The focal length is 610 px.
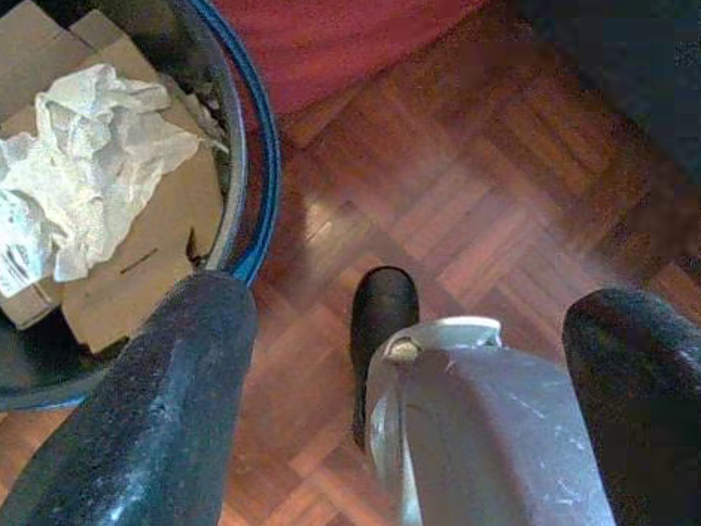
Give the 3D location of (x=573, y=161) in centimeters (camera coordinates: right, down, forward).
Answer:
(23.5, -10.7, 62.8)

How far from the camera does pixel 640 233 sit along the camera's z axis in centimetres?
62.8

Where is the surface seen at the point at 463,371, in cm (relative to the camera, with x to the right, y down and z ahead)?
(3.8, 3.7, 20.1)

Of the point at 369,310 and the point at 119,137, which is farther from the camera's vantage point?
the point at 369,310

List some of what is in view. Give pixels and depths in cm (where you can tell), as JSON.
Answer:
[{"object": "parquet floor", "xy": [484, 176], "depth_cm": 62.8}, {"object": "dark waste bin", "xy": [253, 146]}]

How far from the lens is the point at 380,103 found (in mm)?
628

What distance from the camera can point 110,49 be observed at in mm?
457

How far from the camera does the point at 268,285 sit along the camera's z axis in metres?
0.625

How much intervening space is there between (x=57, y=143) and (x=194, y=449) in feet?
1.569

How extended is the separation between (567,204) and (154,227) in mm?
413

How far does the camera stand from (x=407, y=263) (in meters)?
0.625

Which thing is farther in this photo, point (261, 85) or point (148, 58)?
point (148, 58)

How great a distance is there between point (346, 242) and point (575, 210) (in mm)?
244

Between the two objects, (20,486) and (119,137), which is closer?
(20,486)

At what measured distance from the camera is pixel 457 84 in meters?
0.629

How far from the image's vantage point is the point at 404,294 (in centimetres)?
60.0

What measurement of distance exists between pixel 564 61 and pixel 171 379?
2.142ft

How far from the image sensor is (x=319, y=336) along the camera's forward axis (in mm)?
625
